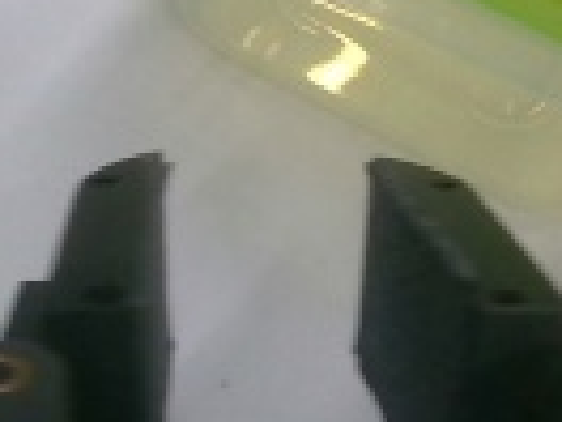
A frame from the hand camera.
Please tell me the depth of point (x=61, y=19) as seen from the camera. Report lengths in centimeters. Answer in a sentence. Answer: The depth of point (x=61, y=19) is 16 cm.
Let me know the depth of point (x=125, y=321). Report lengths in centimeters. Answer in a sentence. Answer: The depth of point (x=125, y=321) is 8 cm.
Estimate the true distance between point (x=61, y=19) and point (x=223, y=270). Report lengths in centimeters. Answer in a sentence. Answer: As the crow flies, point (x=61, y=19) to point (x=223, y=270) is 6 cm.
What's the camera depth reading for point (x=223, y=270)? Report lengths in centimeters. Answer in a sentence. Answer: Point (x=223, y=270) is at a depth of 15 cm.
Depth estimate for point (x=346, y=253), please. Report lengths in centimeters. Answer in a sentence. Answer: The camera is separated from point (x=346, y=253) by 15 cm.
